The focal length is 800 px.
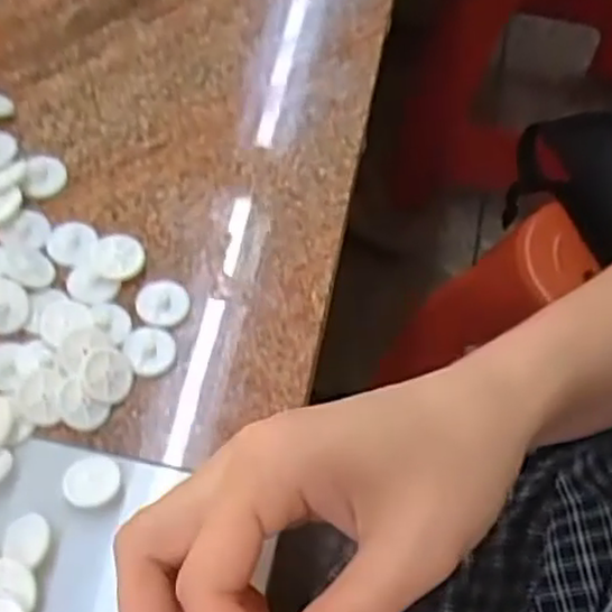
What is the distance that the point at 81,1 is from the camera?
0.432 meters

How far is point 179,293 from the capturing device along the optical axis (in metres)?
0.339

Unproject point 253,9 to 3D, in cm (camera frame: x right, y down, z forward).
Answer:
(-2.8, -14.6, 43.7)

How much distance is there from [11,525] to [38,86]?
0.728 ft

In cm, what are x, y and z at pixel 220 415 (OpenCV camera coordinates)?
(-3.5, 4.4, 31.4)

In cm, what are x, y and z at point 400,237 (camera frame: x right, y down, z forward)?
(13.9, -9.7, 126.2)

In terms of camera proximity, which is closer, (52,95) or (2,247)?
(2,247)

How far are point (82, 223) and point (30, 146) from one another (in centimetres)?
5.7

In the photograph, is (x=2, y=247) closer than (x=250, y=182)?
Yes

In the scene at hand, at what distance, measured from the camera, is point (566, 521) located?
337 millimetres

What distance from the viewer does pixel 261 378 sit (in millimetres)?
323

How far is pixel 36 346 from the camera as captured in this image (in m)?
0.316

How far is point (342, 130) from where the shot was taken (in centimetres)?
39.7

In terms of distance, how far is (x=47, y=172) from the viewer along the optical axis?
0.367m

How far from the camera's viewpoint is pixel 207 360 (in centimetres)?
32.7

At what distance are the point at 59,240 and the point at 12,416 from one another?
0.085 metres

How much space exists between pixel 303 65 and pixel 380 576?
0.926 feet

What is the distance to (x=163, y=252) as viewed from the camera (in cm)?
35.3

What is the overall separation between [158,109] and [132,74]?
1.01 inches

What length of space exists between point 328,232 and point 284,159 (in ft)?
0.146
